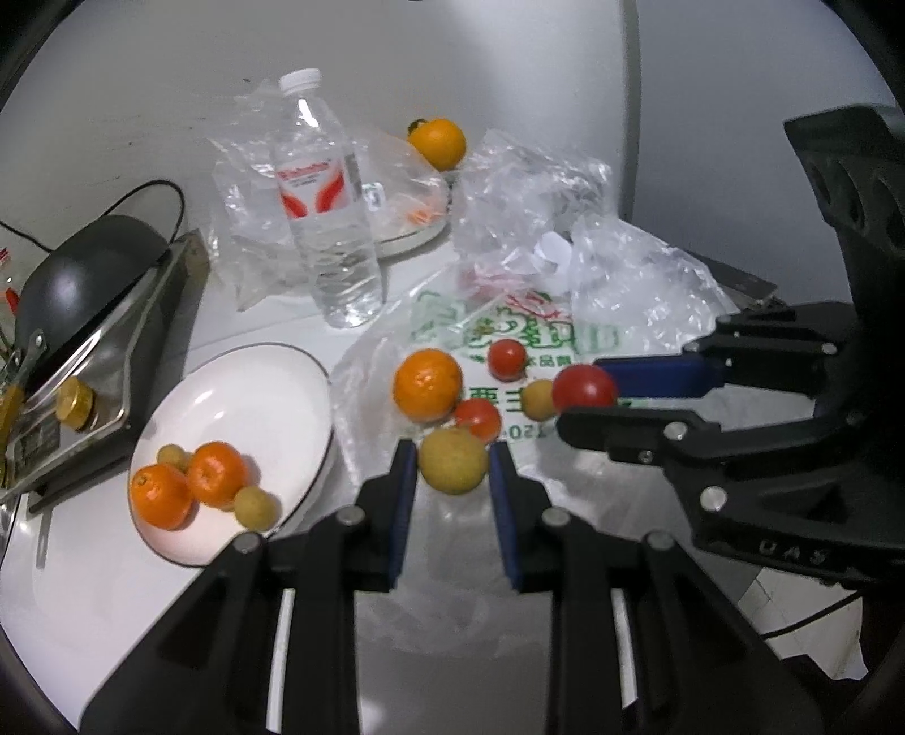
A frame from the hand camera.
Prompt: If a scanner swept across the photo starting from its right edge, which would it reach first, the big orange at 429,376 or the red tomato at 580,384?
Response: The red tomato

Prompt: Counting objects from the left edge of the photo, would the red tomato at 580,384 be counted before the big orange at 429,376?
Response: No

